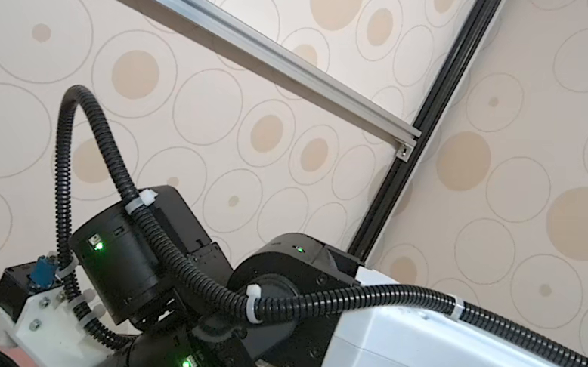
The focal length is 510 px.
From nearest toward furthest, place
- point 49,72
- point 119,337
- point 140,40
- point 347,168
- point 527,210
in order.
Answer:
point 119,337 < point 49,72 < point 140,40 < point 527,210 < point 347,168

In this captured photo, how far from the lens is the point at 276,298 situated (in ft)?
0.864

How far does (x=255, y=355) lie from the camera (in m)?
0.273

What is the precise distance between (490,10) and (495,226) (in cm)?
37.1

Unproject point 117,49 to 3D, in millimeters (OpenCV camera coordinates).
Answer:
(-204, -147, 588)

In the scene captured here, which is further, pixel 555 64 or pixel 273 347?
pixel 555 64

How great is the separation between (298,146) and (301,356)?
0.559 metres

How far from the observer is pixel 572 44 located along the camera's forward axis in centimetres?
81.6

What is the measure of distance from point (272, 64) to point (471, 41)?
1.440 ft

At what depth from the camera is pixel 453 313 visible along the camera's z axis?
0.921 feet

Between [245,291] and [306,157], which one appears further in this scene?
[306,157]

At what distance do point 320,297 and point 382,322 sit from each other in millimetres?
35

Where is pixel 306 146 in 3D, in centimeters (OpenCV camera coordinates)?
(2.2, -5.7, 82.6)

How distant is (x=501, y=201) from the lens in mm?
845

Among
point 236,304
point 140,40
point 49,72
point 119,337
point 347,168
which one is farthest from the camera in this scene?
point 347,168

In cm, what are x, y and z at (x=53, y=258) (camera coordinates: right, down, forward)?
(-16.7, 4.8, 35.9)

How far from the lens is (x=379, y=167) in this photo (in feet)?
3.135

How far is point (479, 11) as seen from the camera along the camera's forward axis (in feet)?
2.993

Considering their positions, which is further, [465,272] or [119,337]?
[465,272]

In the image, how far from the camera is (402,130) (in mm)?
901

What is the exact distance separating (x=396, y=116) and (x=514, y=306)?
34.4 cm

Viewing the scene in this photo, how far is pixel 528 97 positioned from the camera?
0.847m

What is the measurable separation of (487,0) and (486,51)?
0.087 m
